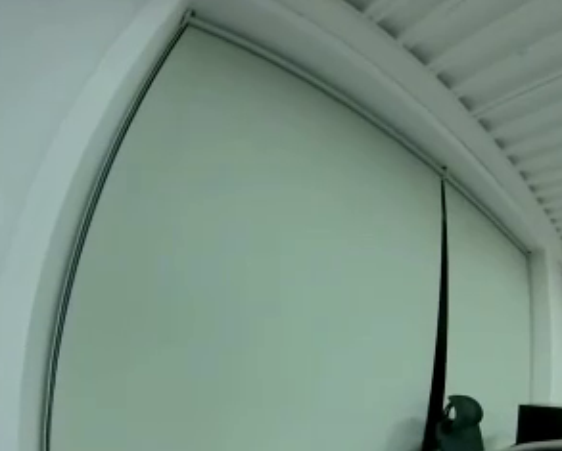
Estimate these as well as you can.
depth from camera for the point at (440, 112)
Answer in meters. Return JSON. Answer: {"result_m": 1.76}
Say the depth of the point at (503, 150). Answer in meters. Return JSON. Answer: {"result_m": 2.11}
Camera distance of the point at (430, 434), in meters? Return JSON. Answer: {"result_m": 1.18}
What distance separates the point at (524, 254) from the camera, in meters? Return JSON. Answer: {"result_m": 2.64}
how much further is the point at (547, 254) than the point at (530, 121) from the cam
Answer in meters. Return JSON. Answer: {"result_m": 0.77}
